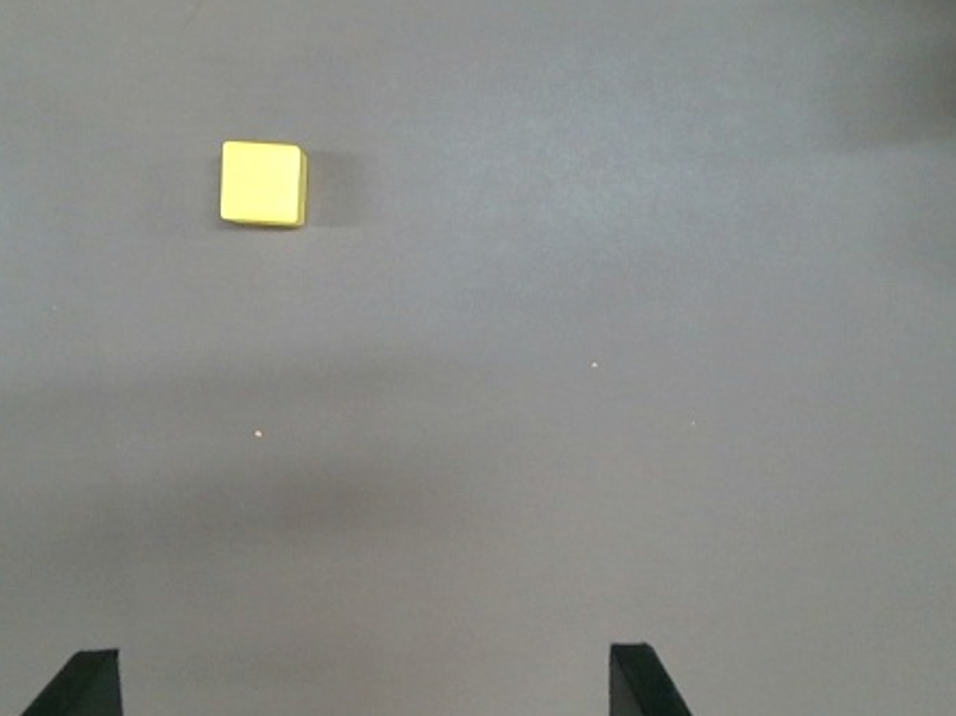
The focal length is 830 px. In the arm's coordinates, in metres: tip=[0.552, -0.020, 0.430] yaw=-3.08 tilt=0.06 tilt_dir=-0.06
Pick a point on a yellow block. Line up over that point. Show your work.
Yellow block: pixel (260, 172)
Going straight down, the gripper lands at: (436, 376)
Gap right in the picture ≈ -0.110 m
Gap up in the picture ≈ 0.140 m
Picture right, in the arm's axes = (cos(yaw), sin(yaw)) = (cos(-3.08), sin(-3.08)) = (-0.998, -0.062)
Picture up, in the arm's axes = (-sin(yaw), cos(yaw)) = (0.062, -0.998)
Move = gap right * picture right + gap up * picture up = -0.110 * (-0.998, -0.062) + 0.140 * (0.062, -0.998) = (0.118, -0.133) m
Goal = tip + move = (0.552, -0.020) + (0.118, -0.133) = (0.670, -0.153) m
Length of the move = sqrt(0.118^2 + (-0.133)^2) = 0.178 m
Lined up before moving (within 0.02 m)? 0.178 >= 0.02, so no
